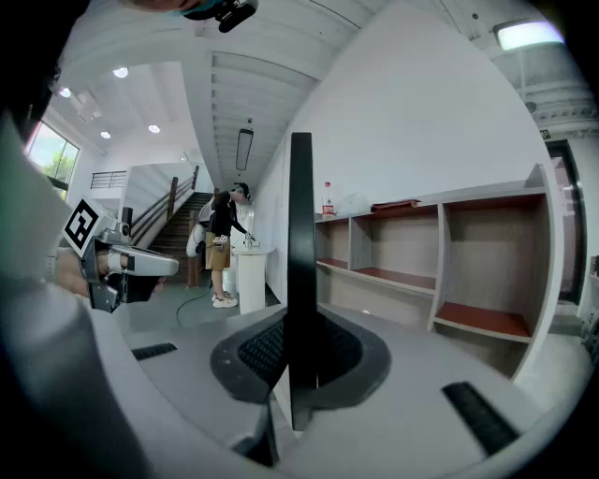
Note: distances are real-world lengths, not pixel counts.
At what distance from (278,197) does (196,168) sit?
462.9 cm

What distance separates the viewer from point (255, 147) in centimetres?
223.7

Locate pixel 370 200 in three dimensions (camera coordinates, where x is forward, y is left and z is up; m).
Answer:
(0.581, -0.302, 0.159)

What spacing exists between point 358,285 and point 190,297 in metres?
2.220

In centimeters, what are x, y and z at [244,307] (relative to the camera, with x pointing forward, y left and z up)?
(137.1, 61.7, -76.4)

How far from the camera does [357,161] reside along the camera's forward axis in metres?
0.635

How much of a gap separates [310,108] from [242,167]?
6.382ft

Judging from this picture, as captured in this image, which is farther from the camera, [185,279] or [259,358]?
[185,279]

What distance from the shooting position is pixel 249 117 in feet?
5.015

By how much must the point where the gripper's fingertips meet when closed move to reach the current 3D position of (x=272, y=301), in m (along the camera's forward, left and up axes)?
(1.685, 0.387, -0.829)

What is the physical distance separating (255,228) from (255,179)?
4.417ft

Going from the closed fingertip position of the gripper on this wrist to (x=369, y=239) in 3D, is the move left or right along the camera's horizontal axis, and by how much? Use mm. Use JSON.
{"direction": "right", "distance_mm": 293}

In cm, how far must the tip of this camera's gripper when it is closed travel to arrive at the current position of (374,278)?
39.7

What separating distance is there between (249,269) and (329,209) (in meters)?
1.065

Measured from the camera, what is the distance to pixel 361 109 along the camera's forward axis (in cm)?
57.7

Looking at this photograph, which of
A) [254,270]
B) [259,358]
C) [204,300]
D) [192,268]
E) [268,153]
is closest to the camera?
[259,358]

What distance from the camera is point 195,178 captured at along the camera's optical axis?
4180 mm

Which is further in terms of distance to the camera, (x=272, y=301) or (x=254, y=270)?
(x=272, y=301)

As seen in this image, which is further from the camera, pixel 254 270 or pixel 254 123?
pixel 254 123

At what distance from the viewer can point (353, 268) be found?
1.720 feet

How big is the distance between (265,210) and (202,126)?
1.749 meters

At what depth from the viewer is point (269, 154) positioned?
249.0cm

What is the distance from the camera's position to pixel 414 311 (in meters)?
0.376

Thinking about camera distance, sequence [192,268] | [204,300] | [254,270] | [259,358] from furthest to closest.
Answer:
[192,268]
[204,300]
[254,270]
[259,358]

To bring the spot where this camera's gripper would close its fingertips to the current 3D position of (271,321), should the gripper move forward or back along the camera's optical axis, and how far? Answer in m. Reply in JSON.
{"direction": "back", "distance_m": 0.032}

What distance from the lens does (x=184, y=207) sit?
11.763 ft

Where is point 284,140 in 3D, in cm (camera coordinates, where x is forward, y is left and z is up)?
(188.1, 27.0, 144.2)
